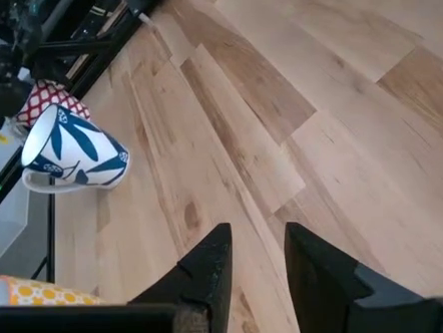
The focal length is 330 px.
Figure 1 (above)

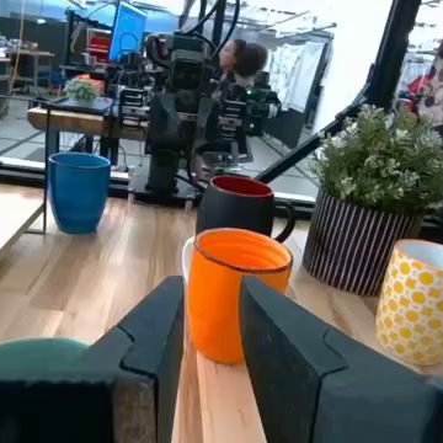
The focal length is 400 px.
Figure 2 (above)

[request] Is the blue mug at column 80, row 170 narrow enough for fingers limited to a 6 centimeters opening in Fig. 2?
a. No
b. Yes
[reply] a.
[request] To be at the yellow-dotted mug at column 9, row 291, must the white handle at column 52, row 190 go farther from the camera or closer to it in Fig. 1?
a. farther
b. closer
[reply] b.
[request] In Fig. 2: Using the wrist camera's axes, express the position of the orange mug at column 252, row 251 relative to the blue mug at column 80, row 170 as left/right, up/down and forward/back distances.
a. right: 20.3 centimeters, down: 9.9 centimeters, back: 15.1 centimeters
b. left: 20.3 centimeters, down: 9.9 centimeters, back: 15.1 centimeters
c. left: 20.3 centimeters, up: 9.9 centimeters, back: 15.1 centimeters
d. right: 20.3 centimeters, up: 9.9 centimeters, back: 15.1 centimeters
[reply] a.
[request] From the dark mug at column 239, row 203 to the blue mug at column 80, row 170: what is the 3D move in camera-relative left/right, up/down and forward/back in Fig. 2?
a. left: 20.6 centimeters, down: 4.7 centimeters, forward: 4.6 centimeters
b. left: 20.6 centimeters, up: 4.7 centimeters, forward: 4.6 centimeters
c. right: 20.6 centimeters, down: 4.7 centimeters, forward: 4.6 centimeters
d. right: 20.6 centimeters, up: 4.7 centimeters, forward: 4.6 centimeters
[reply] b.
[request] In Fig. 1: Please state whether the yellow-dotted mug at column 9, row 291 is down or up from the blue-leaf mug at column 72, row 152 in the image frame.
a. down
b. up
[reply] a.
